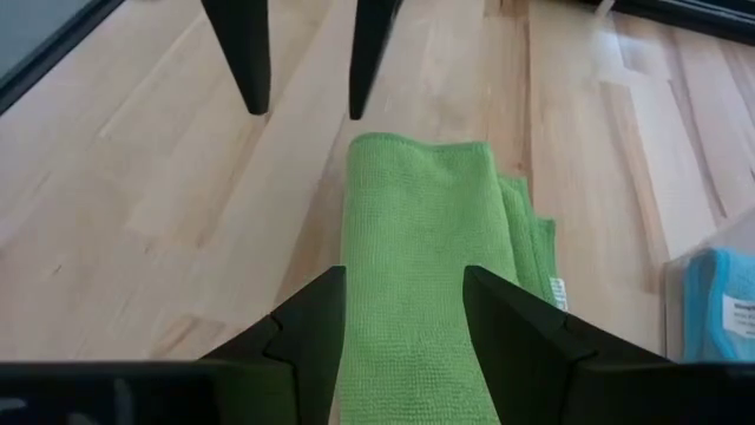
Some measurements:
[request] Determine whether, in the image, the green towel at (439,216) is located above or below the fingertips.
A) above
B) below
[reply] A
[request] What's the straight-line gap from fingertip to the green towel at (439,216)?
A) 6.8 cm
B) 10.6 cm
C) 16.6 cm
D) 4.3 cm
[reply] B
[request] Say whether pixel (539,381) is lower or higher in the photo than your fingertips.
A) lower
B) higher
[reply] A
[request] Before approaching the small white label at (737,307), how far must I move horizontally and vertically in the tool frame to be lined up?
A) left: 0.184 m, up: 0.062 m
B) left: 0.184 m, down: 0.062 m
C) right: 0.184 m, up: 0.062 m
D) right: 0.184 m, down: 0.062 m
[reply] D
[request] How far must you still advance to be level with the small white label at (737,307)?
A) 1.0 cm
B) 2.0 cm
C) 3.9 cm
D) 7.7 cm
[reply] D
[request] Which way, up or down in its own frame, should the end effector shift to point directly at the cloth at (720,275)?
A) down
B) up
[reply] A
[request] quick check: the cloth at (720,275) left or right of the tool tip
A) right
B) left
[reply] A
